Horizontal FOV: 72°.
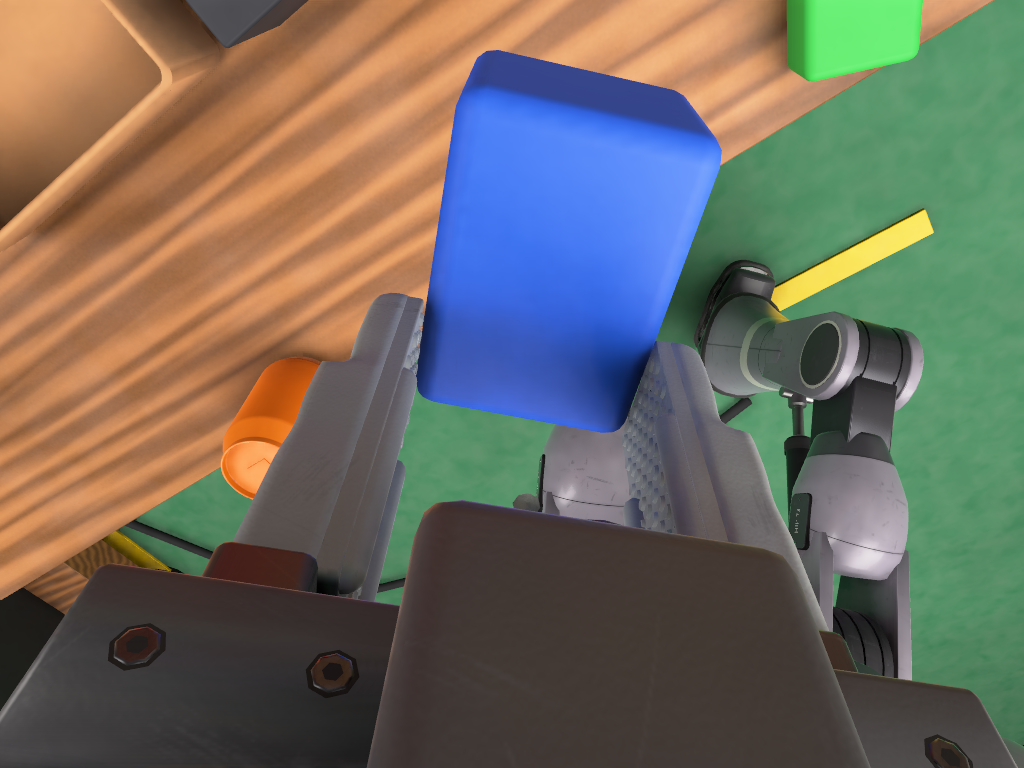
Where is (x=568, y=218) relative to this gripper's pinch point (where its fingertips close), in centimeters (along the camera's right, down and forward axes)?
(0.7, -2.8, -2.6)

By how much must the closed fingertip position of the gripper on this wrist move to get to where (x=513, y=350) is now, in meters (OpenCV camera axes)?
(-0.003, -0.004, -0.009)

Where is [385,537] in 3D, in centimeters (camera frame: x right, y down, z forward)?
(-2.2, 2.7, 12.3)

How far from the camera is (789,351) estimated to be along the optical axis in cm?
93.3

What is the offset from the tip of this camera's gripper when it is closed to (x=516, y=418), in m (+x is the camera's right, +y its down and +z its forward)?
(0.006, 0.074, 1.284)

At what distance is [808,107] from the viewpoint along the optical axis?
36.0 cm

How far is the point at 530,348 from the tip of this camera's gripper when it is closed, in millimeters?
11

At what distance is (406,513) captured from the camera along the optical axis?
5.276 ft

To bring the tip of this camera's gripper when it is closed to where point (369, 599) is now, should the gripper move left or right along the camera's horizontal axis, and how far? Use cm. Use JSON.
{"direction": "left", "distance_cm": 2.7}

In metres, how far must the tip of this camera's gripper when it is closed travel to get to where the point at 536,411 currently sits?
0.009

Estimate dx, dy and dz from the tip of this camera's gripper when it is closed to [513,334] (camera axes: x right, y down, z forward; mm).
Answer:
(-3, -7, -11)

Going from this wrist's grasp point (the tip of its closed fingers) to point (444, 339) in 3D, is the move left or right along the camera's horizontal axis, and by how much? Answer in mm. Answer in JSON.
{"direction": "left", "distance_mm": 18}

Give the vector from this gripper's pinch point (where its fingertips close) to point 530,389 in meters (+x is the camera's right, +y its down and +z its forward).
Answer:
(0.000, 0.004, -0.004)

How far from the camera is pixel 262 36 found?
35.1 centimetres

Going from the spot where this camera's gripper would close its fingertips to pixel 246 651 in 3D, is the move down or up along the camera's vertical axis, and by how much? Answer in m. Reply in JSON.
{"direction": "down", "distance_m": 0.028}

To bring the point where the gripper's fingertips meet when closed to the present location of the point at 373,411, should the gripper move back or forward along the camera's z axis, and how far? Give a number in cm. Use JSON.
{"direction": "back", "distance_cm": 4.4}

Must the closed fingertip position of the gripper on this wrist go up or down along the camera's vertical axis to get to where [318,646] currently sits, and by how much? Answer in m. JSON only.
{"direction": "down", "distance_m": 0.028}

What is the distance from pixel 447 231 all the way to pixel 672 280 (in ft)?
0.150

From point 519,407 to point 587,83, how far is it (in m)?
0.069
